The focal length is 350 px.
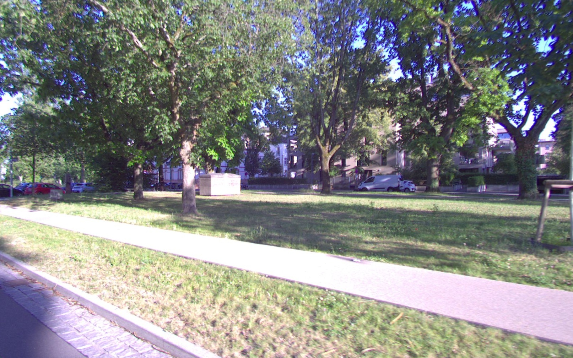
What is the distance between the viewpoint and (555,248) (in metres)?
6.00

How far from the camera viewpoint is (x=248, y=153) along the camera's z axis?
6982 cm

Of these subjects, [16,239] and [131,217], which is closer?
[16,239]

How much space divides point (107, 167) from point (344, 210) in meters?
29.8

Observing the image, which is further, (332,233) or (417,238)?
(332,233)

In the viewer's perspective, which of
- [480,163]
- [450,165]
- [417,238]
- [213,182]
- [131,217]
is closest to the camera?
[417,238]

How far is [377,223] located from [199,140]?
6.75 m

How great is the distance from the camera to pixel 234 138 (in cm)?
3001

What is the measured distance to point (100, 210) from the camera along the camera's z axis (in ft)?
49.2

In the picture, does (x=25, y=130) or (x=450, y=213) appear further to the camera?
(x=25, y=130)

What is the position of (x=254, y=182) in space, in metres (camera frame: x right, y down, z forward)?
(-5.63, 0.62, 62.34)

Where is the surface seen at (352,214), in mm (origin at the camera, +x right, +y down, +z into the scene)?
(2284, 1186, 12365)

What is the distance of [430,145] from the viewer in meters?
26.9

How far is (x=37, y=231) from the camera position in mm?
9743

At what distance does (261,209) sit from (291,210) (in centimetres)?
143

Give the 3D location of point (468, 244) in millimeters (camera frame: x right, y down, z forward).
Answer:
(3227, 1140, 6488)

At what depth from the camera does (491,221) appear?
9.80 meters

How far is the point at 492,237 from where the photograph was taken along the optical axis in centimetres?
700

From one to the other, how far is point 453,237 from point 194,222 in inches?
267

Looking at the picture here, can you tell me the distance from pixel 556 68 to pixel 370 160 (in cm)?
4744

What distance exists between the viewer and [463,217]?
439 inches

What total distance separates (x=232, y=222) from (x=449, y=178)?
38.9 meters

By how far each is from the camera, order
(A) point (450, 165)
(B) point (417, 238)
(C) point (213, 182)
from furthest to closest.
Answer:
(A) point (450, 165) → (C) point (213, 182) → (B) point (417, 238)
